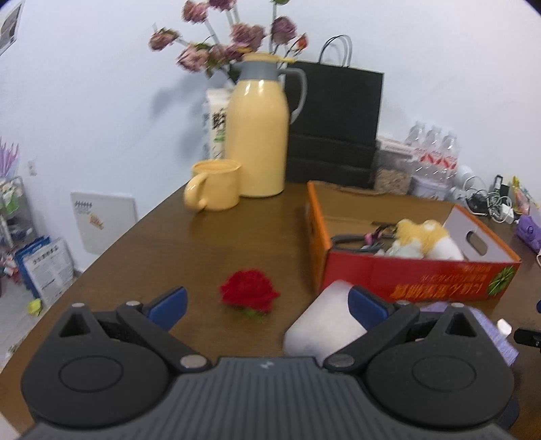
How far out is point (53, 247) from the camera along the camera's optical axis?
1.017 metres

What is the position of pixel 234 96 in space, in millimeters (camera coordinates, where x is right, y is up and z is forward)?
(-70, 267, 472)

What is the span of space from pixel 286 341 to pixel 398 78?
76.0 cm

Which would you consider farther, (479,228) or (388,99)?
(388,99)

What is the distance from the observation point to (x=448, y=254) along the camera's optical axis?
29.2cm

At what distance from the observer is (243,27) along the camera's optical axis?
421mm

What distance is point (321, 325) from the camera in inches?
7.65

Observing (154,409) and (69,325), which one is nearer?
(154,409)

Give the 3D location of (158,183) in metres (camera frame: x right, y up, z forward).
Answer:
(-0.404, 0.154, 0.856)

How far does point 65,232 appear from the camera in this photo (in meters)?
1.060

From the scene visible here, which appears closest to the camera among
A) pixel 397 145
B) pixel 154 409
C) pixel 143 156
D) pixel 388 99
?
pixel 154 409

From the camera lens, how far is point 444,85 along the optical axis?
0.556 meters

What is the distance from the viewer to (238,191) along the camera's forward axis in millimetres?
503

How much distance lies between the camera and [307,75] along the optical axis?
0.551m

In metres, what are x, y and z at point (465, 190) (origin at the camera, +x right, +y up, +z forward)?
(0.656, 0.117, 0.646)

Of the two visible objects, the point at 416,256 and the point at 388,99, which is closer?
the point at 416,256

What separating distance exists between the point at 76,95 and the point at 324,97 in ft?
3.253

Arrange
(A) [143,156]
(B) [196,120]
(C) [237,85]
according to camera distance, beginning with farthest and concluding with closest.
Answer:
(A) [143,156], (B) [196,120], (C) [237,85]

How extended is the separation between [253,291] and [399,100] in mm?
705

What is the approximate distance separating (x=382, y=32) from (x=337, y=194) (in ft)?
1.847

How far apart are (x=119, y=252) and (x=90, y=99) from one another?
84.1cm

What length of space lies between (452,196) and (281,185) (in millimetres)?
590

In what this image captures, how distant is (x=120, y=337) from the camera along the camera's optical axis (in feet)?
0.259
